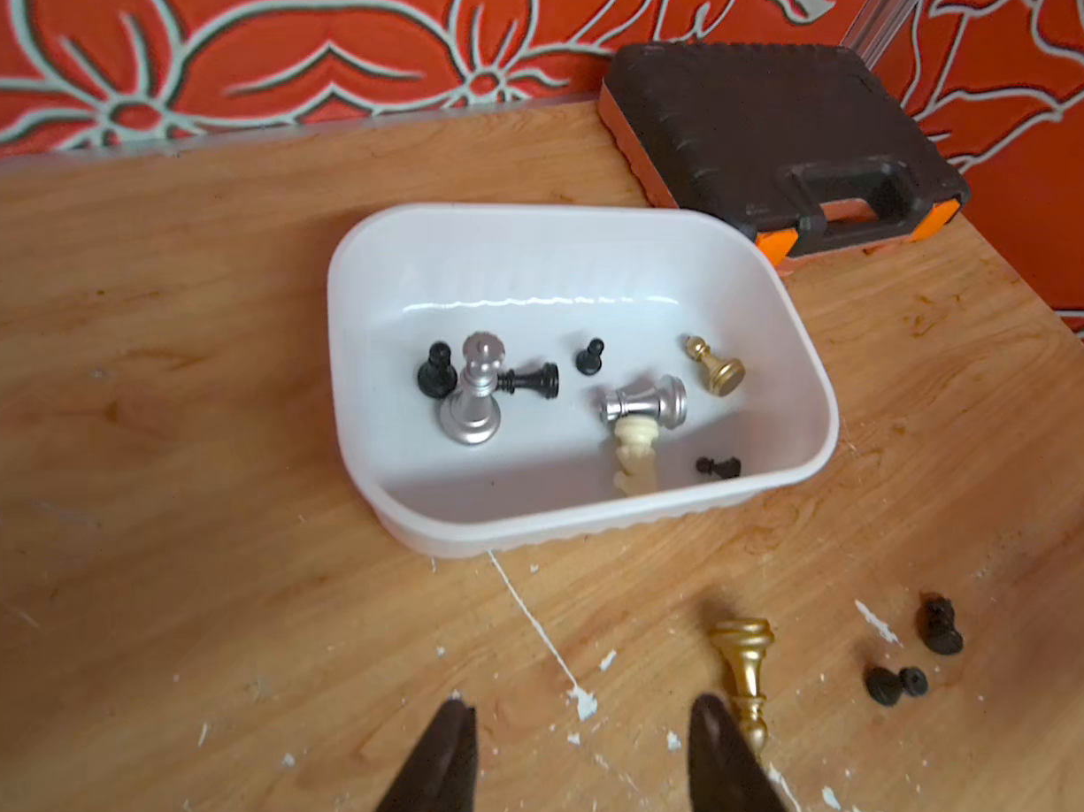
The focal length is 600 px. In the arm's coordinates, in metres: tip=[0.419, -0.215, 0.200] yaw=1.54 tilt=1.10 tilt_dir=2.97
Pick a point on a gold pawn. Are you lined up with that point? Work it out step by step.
Gold pawn: pixel (716, 362)
Where the gripper would land if lowered straight down: (457, 789)
Gap right in the picture ≈ 0.133 m
Gap up in the picture ≈ 0.210 m
Picture right, in the arm's axes = (cos(yaw), sin(yaw)) = (cos(1.54), sin(1.54)) = (0.031, 1.000)
Picture up, in the arm's axes = (-sin(yaw), cos(yaw)) = (-1.000, 0.031)
Move = gap right · picture right + gap up · picture up = 0.133 · (0.031, 1.000) + 0.210 · (-1.000, 0.031) = (-0.206, 0.140) m
New position = tip + move = (0.419, -0.215) + (-0.206, 0.140) = (0.213, -0.075) m
Distance to move = √((-0.206)² + 0.140²) = 0.249 m
Lined up (within 0.02 m)? 0.249 ≥ 0.02, so no
